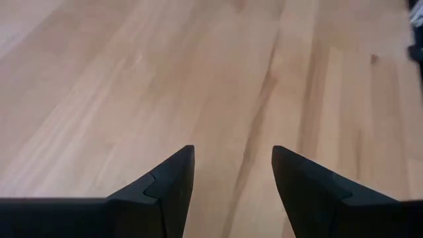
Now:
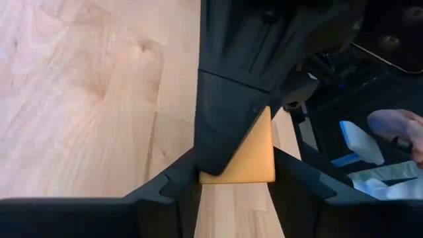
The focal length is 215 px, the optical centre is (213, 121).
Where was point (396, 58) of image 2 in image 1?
moved
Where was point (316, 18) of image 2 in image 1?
moved
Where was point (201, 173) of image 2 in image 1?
on the gripper
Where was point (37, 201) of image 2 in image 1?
on the gripper
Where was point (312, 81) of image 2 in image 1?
moved
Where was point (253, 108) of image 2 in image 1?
moved
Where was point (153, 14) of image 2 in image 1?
out of view
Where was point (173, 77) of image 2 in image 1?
[292, 10]
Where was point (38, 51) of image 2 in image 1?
out of view
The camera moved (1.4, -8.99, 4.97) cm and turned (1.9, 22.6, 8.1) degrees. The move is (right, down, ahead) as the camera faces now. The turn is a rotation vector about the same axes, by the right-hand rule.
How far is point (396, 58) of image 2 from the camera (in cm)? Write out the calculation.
Same point in image 1: it moved, so can't triangulate
Estimated depth ≈ 11.6 cm
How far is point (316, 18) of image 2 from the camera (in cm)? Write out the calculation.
Same point in image 1: it moved, so can't triangulate
Estimated depth ≈ 6.9 cm
